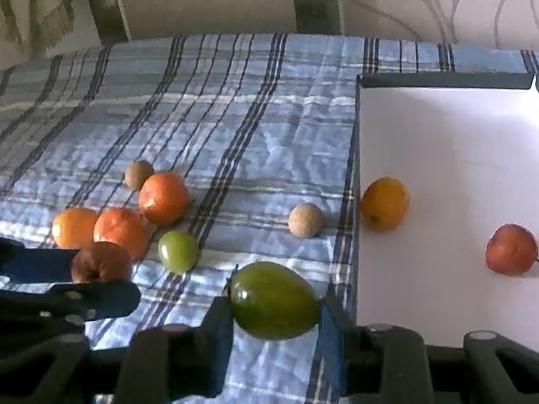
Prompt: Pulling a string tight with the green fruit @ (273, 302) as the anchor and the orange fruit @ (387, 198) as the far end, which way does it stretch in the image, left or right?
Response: Right.

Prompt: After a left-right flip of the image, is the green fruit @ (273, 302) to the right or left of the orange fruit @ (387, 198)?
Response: Right.

